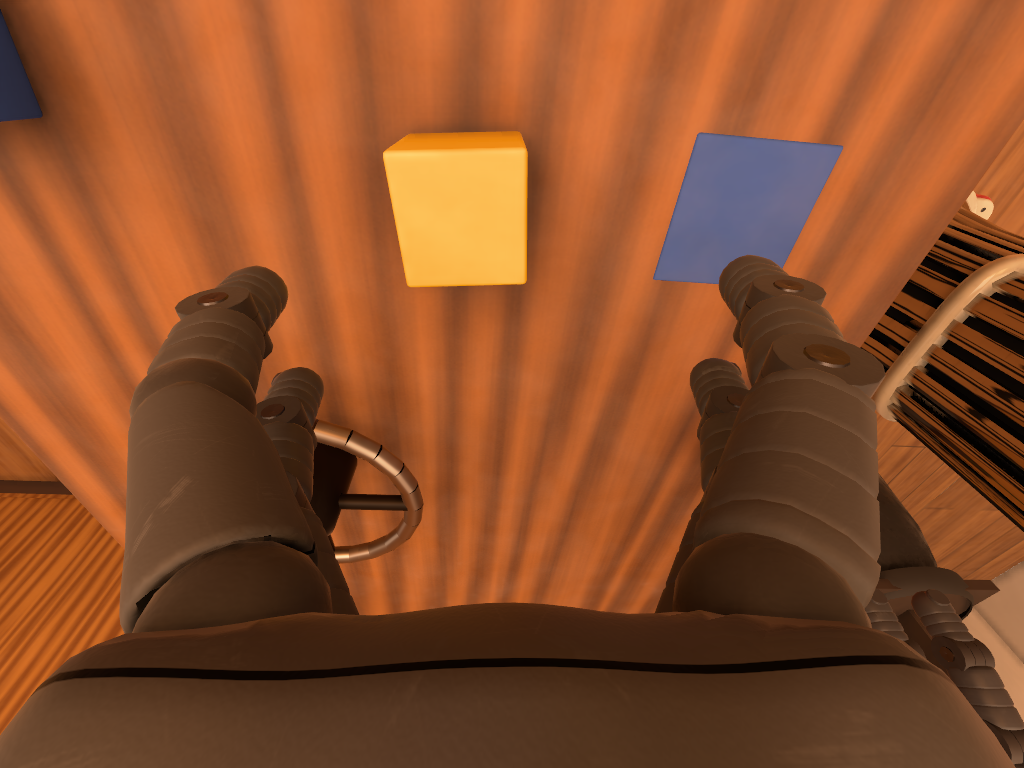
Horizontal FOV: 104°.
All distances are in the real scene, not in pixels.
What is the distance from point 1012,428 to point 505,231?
65.8 cm

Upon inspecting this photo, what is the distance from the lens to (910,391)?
0.572 meters

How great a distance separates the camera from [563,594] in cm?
48.0

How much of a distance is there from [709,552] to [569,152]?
200mm

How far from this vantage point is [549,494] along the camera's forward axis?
1.186ft

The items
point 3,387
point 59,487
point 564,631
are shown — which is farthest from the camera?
point 59,487

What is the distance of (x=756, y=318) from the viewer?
9.4 cm

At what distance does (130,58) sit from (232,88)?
4.0 cm

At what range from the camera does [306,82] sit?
0.177 metres

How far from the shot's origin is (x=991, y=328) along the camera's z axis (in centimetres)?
49.6

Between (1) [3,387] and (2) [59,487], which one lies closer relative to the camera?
(1) [3,387]

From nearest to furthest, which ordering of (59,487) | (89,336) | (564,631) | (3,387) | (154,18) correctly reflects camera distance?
1. (564,631)
2. (154,18)
3. (89,336)
4. (3,387)
5. (59,487)

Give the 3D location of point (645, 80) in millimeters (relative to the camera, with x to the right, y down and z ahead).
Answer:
(60, -136, 180)

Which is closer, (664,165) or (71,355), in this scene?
(664,165)

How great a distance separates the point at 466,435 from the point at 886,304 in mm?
291

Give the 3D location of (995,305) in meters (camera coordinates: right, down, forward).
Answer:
(0.574, -0.093, 0.479)

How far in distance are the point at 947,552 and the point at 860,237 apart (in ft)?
9.348

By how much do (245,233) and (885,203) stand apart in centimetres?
34.3

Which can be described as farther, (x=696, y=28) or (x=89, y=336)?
(x=89, y=336)

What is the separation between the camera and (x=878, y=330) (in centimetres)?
63.4

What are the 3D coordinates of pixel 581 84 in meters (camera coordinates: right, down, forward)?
(0.031, -0.134, 0.181)

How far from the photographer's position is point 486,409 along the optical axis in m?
0.297

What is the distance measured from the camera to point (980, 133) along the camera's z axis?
197mm
